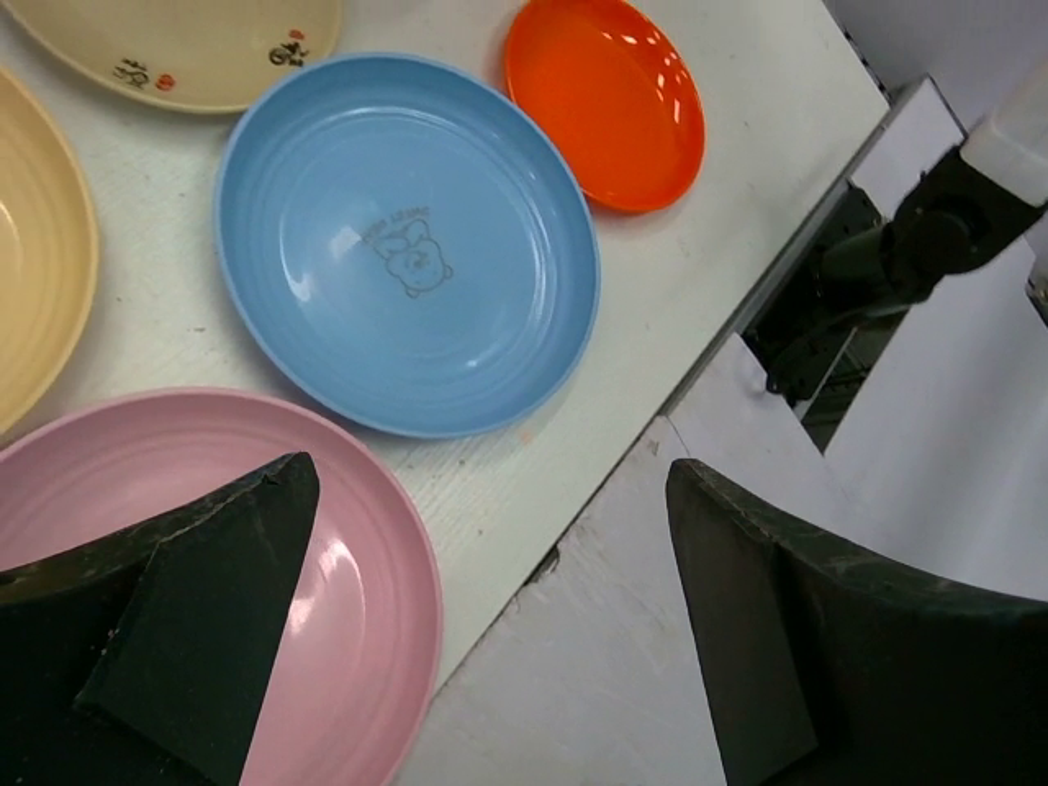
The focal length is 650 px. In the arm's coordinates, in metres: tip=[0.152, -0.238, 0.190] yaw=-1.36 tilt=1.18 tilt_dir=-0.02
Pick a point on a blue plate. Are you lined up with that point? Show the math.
Blue plate: at (411, 246)
Where the gripper would land, going straight down: (325, 511)
Gap right in the image ≈ 0.035 m
Gap up in the image ≈ 0.139 m
Image right, in the arm's axes = (cos(yaw), sin(yaw)) = (cos(-1.36), sin(-1.36)) = (0.209, -0.978)
Image up, in the arm's axes = (-sin(yaw), cos(yaw)) = (0.978, 0.209)
Move = gap right × image right + gap up × image up = 0.035 × (0.209, -0.978) + 0.139 × (0.978, 0.209) = (0.143, -0.005) m
Target = tip + move = (0.152, -0.238) + (0.143, -0.005) = (0.295, -0.243) m
Distance to move = √(0.143² + (-0.005)²) = 0.143 m
Lined up (within 0.02 m)? 0.143 ≥ 0.02, so no
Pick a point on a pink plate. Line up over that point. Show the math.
Pink plate: at (352, 639)
Where the gripper would land, going straight down: (325, 511)
Gap right in the image ≈ 0.017 m
Gap up in the image ≈ -0.058 m
Image right, in the arm's axes = (cos(yaw), sin(yaw)) = (cos(-1.36), sin(-1.36)) = (0.209, -0.978)
Image up, in the arm's axes = (-sin(yaw), cos(yaw)) = (0.978, 0.209)
Move = gap right × image right + gap up × image up = 0.017 × (0.209, -0.978) + (-0.058) × (0.978, 0.209) = (-0.053, -0.029) m
Target = tip + move = (0.152, -0.238) + (-0.053, -0.029) = (0.099, -0.267) m
Distance to move = √((-0.053)² + (-0.029)²) = 0.060 m
Lined up already (within 0.02 m)? 0.060 ≥ 0.02, so no
